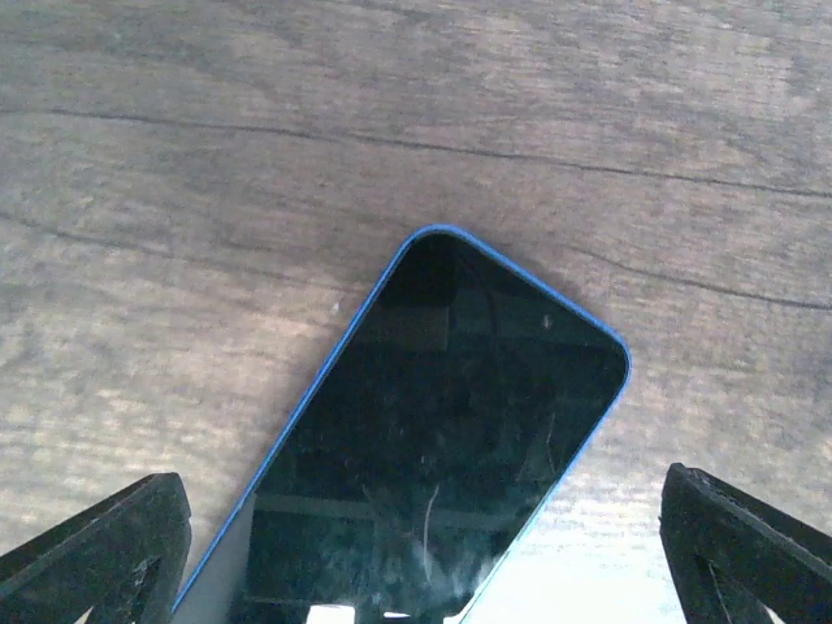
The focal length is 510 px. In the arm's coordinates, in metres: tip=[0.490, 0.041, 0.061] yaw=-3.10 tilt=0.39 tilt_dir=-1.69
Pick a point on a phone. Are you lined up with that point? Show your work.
Phone: at (466, 386)
Going straight down, the gripper lands at: (413, 437)
Gap right in the image ≈ 0.015 m
Gap up in the image ≈ 0.014 m
Image right, in the arm's axes = (cos(yaw), sin(yaw)) = (cos(-3.10), sin(-3.10)) = (-0.999, -0.042)
Image up, in the arm's axes = (-sin(yaw), cos(yaw)) = (0.042, -0.999)
Move = gap right · image right + gap up · image up = 0.015 · (-0.999, -0.042) + 0.014 · (0.042, -0.999) = (-0.014, -0.015) m
New position = tip + move = (0.490, 0.041) + (-0.014, -0.015) = (0.476, 0.026) m
Distance to move = √((-0.014)² + (-0.015)²) = 0.021 m
Lined up (within 0.02 m)? 0.021 ≥ 0.02, so no
